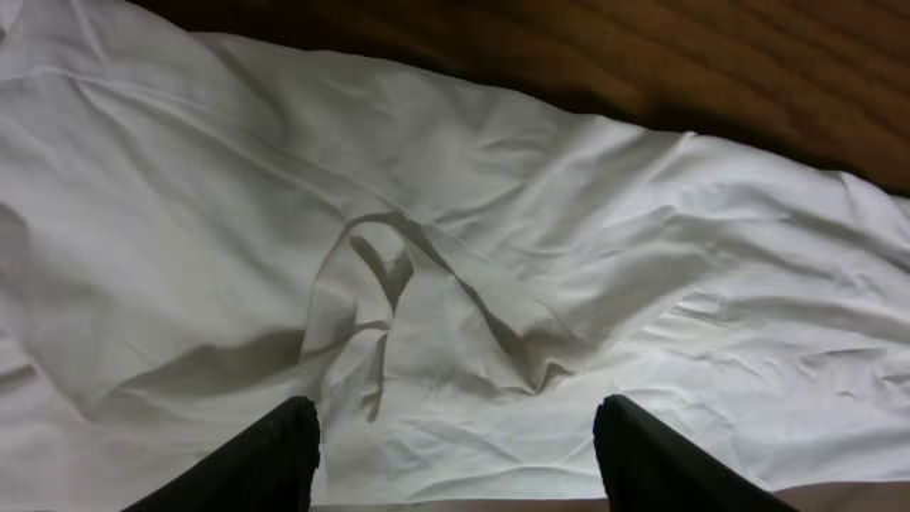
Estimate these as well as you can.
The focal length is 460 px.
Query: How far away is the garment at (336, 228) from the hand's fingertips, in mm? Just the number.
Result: 90
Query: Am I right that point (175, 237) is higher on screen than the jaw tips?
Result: yes
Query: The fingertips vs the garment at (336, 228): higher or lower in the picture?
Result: lower
